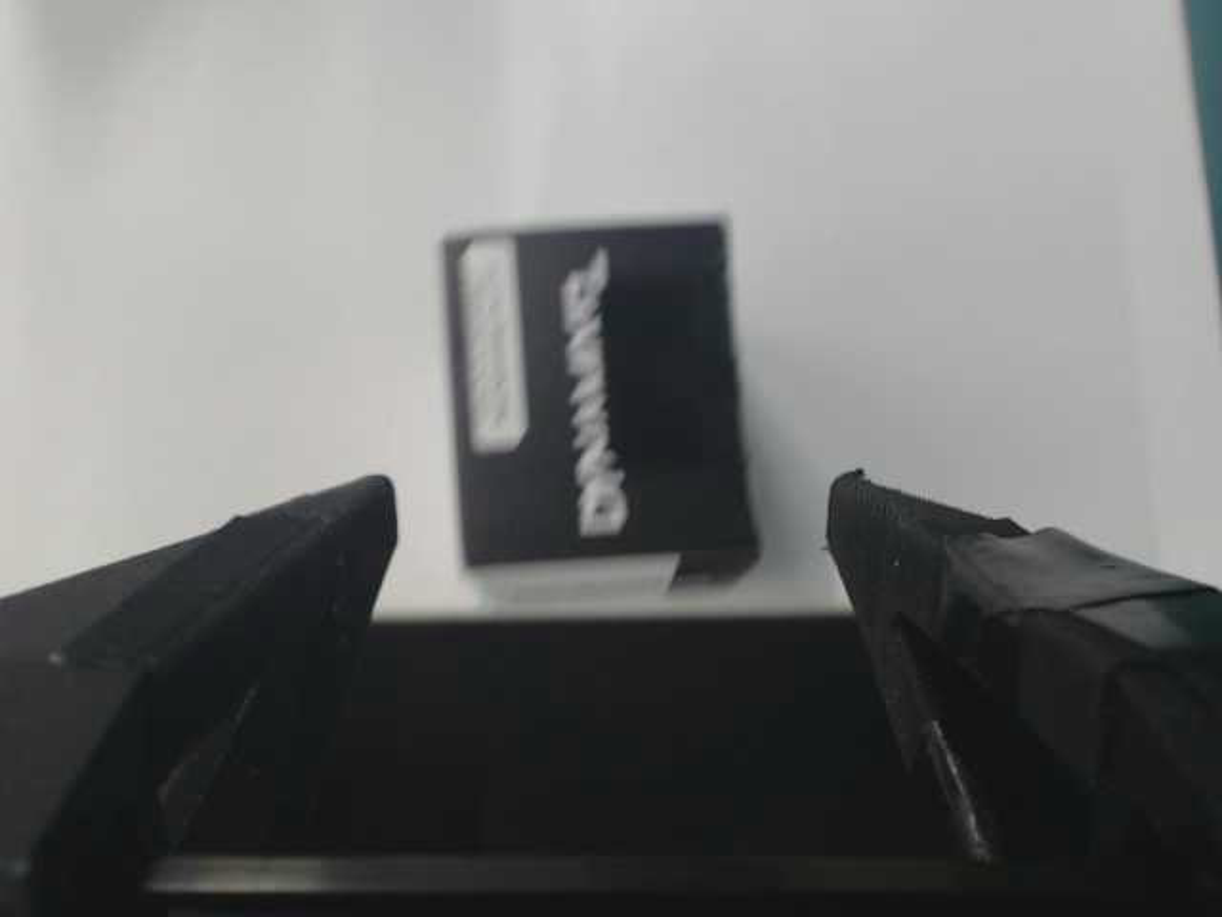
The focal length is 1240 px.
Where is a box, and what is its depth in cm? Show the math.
Location: (592, 335)
Opposite edges: (455, 421), (738, 398)
Size in pixels = √((738 - 455)² + (421 - 398)²) = 284 px
Physical size ≈ 4.6 cm
Distance = focal length · physical size / size in pixels = 1240 · 4.6 / 284 = 20.1 cm
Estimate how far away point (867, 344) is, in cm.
26.1
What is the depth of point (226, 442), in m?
0.26
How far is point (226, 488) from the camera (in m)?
0.26
